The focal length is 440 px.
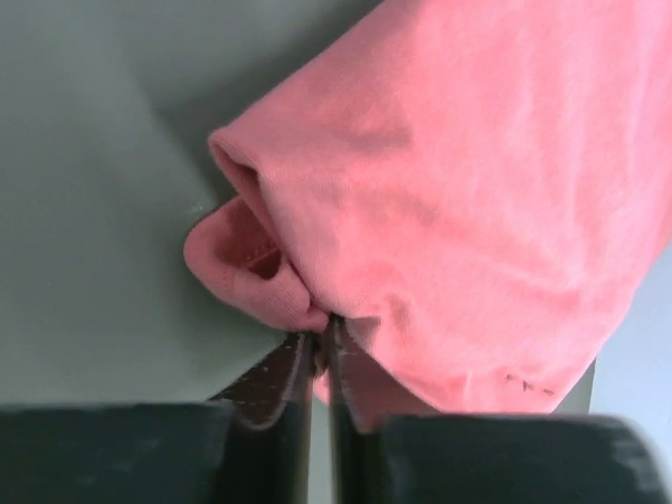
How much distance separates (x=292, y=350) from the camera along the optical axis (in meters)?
0.10

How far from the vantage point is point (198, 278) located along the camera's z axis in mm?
118

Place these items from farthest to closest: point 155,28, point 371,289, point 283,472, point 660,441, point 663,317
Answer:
point 660,441, point 663,317, point 371,289, point 155,28, point 283,472

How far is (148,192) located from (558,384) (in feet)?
0.69

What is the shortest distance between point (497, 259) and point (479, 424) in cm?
14.3

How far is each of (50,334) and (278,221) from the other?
64 millimetres

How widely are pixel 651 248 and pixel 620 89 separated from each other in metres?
0.10

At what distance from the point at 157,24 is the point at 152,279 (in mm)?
63

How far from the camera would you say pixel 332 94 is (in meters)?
0.11

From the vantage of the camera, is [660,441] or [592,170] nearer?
[592,170]

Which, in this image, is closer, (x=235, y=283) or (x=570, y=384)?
(x=235, y=283)

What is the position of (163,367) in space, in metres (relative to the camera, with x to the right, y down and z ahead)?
(-0.051, 0.034, 0.128)

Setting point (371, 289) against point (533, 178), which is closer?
point (371, 289)

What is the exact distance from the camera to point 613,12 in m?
0.15

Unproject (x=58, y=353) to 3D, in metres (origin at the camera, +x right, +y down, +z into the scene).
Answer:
(-0.071, 0.026, 0.110)

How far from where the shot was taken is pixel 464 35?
0.414ft

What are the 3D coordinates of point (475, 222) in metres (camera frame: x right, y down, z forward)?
(0.049, -0.010, 0.153)

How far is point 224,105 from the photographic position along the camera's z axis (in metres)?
0.12

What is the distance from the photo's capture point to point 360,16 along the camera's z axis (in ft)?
0.42

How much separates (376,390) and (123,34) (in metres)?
0.09

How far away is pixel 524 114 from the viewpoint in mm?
150

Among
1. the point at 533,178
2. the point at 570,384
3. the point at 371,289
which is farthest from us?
the point at 570,384

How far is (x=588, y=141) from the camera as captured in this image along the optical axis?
0.567ft
